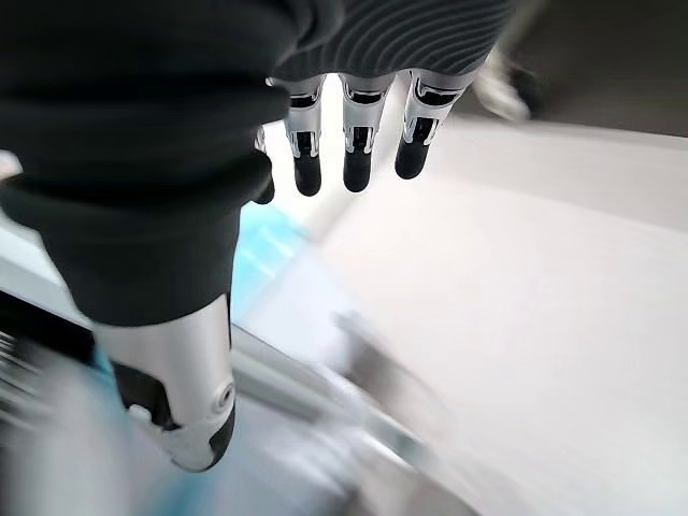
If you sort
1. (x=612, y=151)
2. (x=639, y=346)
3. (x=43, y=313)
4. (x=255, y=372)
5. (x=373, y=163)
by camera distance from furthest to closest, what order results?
(x=373, y=163) > (x=612, y=151) > (x=639, y=346) > (x=255, y=372) > (x=43, y=313)

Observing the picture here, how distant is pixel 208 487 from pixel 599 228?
0.886m

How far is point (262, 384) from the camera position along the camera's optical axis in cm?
42.1

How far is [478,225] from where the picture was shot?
915 mm

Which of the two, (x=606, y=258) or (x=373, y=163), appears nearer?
(x=606, y=258)

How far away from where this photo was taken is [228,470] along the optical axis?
42.9 centimetres

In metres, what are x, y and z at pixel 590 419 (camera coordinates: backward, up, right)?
(-0.565, -0.269, 0.430)

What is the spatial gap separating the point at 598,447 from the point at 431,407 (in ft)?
0.924

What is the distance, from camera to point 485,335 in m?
0.736

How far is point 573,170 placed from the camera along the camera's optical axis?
2.821 ft

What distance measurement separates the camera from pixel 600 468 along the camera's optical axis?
0.525 meters

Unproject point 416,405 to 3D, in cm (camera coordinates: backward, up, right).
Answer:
(-72.6, -31.4, 17.1)

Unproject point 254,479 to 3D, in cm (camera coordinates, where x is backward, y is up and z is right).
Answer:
(-46.4, -30.3, -11.6)

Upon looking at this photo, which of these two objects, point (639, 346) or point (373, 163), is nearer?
point (639, 346)

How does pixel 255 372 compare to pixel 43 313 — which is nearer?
pixel 43 313

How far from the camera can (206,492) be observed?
1.362ft

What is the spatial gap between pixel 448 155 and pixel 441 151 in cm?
4.4

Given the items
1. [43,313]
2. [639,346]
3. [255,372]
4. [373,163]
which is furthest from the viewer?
[373,163]

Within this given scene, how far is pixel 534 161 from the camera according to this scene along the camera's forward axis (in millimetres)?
942

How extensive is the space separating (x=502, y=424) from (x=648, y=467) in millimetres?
208

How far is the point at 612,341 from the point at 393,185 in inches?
31.28

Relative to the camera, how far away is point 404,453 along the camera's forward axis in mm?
594

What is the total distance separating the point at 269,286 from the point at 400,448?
1.281 ft
